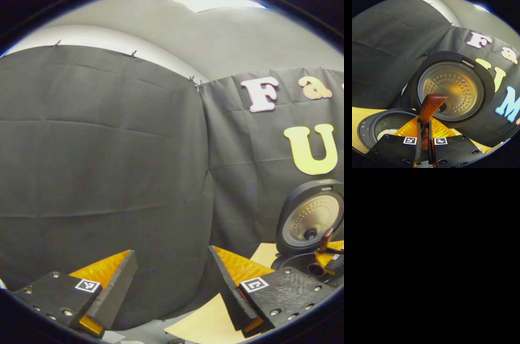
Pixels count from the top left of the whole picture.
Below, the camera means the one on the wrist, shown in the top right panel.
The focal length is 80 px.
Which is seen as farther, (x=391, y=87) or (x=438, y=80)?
(x=391, y=87)

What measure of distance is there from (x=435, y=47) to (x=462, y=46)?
34.9 cm

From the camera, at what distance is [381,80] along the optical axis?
58.7 cm

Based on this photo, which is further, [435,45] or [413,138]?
[435,45]

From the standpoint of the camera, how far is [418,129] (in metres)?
0.085

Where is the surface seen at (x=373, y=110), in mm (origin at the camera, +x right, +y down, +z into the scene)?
(-313, 160, 263)

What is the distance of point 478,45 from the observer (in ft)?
2.307

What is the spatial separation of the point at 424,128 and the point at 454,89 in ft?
0.438

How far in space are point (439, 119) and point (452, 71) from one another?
0.538ft

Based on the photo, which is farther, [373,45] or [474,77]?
[373,45]

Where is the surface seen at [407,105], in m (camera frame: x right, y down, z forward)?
(-0.344, 0.306, 0.840)

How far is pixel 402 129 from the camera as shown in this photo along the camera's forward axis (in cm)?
7.9

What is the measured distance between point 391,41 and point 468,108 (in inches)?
30.43

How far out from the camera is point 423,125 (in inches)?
4.24

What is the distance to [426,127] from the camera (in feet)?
0.354

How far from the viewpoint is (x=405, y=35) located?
0.557 metres

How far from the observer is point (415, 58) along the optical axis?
0.782 m
